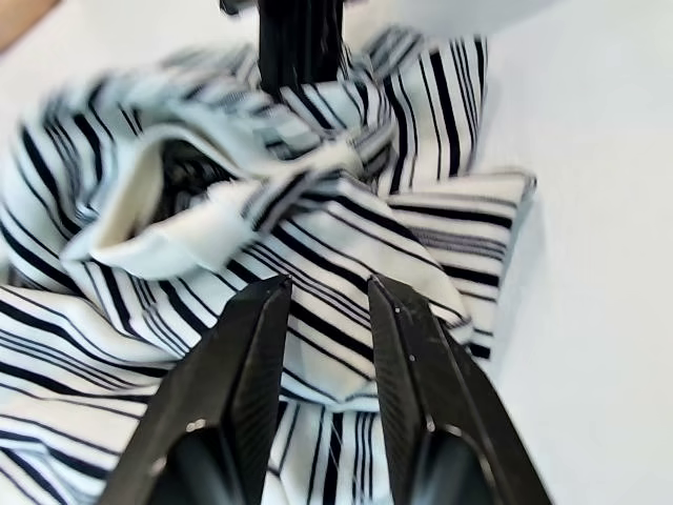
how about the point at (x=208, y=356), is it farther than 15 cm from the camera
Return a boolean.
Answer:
False
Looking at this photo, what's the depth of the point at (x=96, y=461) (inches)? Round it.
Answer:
4 in.
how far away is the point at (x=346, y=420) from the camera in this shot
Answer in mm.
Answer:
99 mm.
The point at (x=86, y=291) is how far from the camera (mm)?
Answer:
119 mm.
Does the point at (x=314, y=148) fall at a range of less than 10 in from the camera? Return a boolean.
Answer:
True
